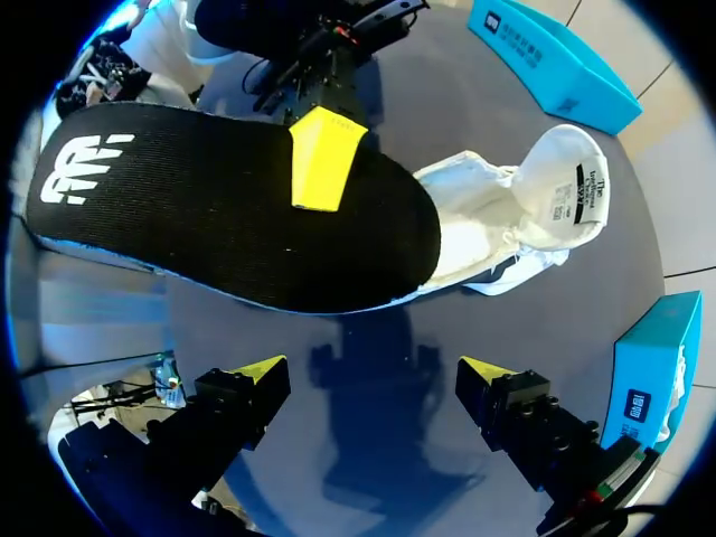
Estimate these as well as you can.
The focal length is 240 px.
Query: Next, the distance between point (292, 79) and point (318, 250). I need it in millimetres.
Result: approximately 100 mm
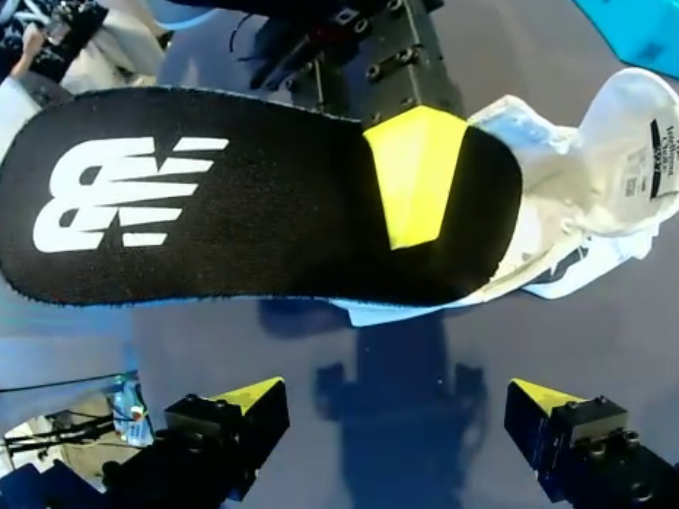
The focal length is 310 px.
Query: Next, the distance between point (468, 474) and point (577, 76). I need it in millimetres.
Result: approximately 423 mm
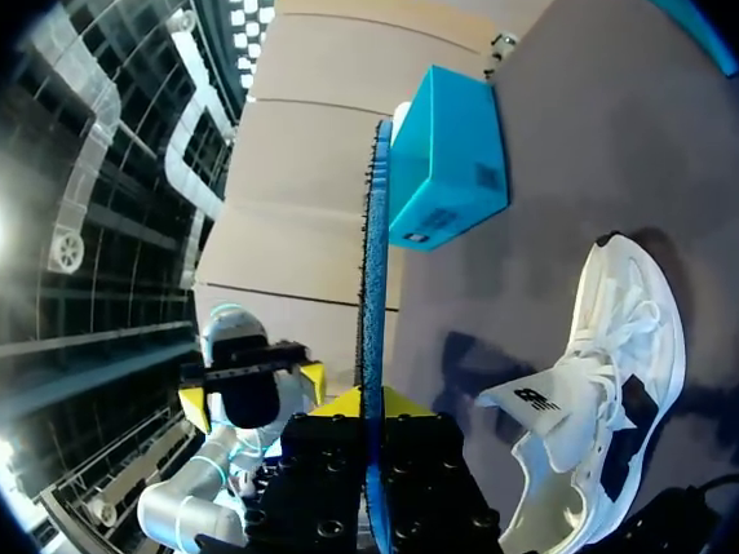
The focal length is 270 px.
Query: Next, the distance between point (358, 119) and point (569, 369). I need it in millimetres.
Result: approximately 1990 mm
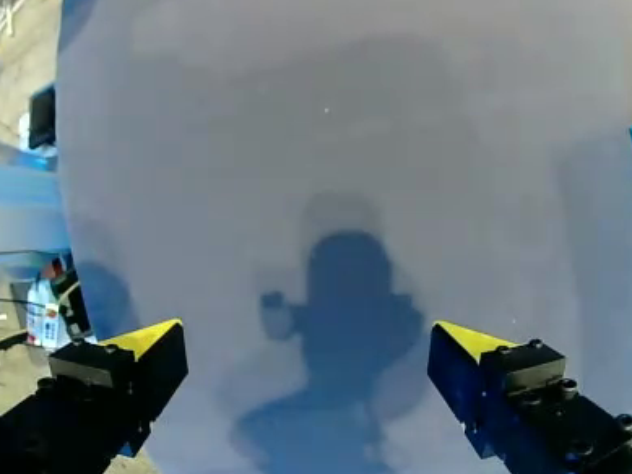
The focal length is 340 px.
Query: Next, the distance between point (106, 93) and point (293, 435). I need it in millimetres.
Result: approximately 408 mm
